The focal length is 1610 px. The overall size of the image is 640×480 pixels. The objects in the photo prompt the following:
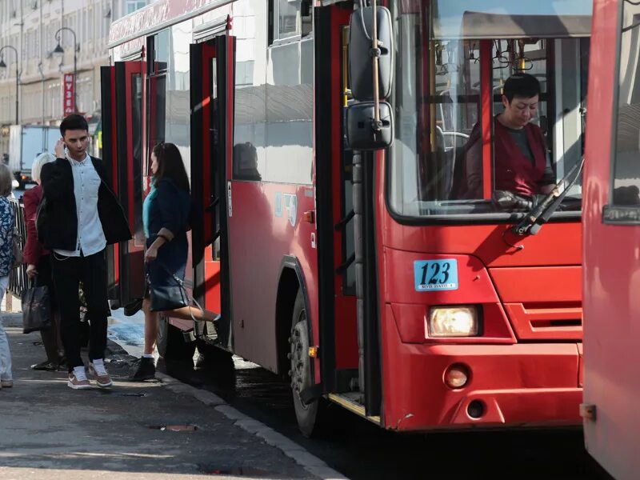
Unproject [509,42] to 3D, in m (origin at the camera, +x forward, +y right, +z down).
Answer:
(7.50, 0.88, -0.92)

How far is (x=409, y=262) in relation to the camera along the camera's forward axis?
7.50 meters

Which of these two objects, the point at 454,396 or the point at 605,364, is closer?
the point at 605,364

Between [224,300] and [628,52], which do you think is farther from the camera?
[224,300]

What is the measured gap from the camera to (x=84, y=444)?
29.4 feet

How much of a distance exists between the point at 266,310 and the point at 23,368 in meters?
3.69

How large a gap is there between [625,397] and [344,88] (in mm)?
3283

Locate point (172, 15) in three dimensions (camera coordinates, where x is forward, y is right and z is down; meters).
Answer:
(13.20, -1.21, -1.84)

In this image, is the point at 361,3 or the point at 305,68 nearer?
the point at 361,3

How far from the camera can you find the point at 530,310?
7.47 m

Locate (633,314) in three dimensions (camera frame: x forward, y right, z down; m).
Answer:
(5.57, 1.08, 0.26)

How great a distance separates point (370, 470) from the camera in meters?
8.48

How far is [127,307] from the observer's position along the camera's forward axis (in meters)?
14.7

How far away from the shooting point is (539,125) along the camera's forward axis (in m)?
7.58

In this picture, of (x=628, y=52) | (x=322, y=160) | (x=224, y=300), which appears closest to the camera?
(x=628, y=52)

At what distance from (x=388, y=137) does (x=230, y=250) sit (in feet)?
12.7

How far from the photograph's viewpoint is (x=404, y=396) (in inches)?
295

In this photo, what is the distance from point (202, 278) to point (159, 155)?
97 cm

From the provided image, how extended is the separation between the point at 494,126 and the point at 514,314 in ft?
2.88

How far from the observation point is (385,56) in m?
7.20

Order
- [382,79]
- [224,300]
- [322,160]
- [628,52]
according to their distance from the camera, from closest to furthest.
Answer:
[628,52]
[382,79]
[322,160]
[224,300]

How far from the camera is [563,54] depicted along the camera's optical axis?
296 inches

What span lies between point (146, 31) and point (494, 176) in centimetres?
746
